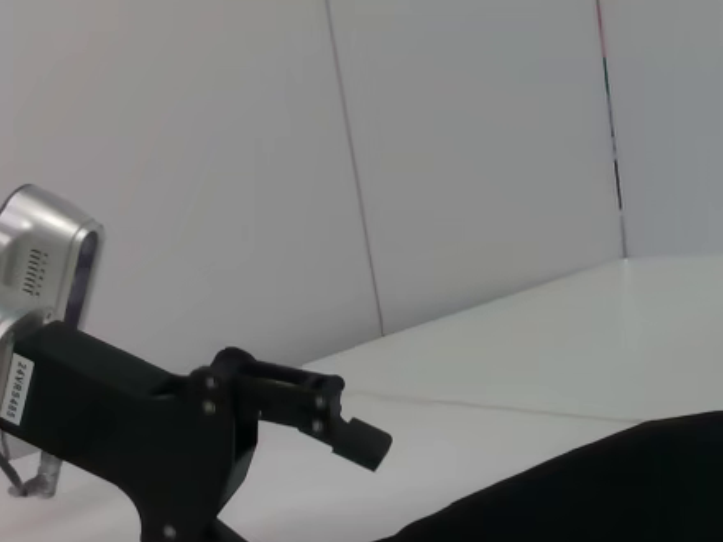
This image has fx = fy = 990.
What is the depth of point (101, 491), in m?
0.64
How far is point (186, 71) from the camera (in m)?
0.92
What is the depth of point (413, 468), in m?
0.59
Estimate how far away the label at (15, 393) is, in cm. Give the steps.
True size ≈ 2.6 cm
Endpoints: (9, 421), (24, 359)
Apparent size = √((24 − 9)² + (421 − 359)²) = 64 px
Depth = focal length × true size / apparent size = 990 × 2.6 / 64 = 40.2 cm
